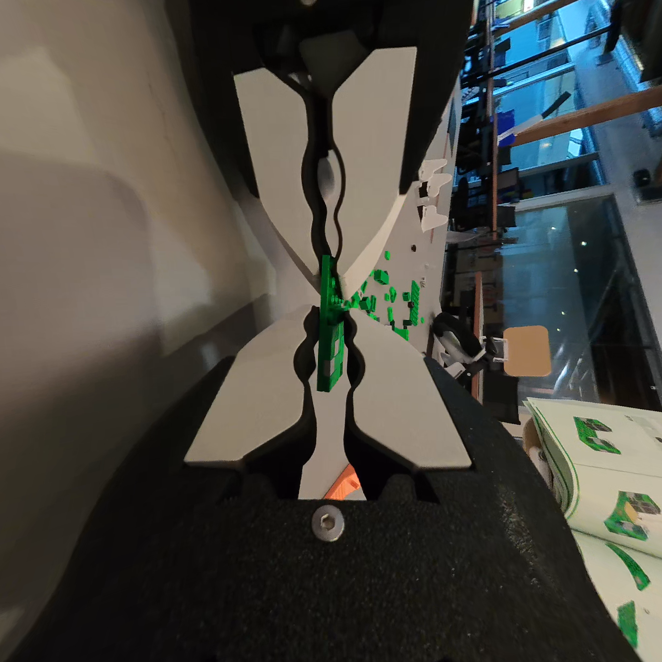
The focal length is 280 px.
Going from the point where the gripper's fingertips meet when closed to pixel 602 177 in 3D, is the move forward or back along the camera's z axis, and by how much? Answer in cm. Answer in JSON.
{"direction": "forward", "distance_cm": 451.4}

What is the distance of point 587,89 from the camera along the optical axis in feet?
14.500

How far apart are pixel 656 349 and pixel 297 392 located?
487.8cm

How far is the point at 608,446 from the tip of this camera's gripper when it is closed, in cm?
44.0

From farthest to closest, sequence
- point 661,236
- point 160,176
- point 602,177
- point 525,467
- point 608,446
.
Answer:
1. point 602,177
2. point 661,236
3. point 608,446
4. point 160,176
5. point 525,467

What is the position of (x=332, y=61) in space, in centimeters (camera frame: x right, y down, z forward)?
(0.1, -9.7, 10.0)

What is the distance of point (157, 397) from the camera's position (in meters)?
0.106

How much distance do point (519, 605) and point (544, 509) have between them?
0.85 inches

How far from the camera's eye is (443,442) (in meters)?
0.068

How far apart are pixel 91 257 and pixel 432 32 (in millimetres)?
124

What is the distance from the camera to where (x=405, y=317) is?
0.397 m

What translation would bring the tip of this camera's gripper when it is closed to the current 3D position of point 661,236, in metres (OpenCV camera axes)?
(4.450, -1.271, 3.600)

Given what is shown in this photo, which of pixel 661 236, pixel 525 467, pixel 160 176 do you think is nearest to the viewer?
pixel 525 467

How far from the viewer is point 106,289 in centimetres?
9.2

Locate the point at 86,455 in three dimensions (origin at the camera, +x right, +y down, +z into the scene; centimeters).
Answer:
(-7.7, 3.9, 8.7)

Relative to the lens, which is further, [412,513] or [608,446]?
[608,446]

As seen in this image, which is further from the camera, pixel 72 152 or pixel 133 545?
pixel 72 152

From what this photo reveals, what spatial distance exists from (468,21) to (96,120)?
0.381ft

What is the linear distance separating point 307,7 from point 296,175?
0.045 meters

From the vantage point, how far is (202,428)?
0.230ft

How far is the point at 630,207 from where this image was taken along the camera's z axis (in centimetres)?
412.9

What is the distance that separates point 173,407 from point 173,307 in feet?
0.128

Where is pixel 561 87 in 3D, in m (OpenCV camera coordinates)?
(3.783, -3.998, 4.558)

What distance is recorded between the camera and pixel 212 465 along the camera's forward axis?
6.2 centimetres

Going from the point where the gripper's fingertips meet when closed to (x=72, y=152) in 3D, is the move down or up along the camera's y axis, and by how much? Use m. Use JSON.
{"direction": "up", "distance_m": 0.045}

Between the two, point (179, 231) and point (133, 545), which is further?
point (179, 231)

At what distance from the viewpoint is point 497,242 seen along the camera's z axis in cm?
333.6
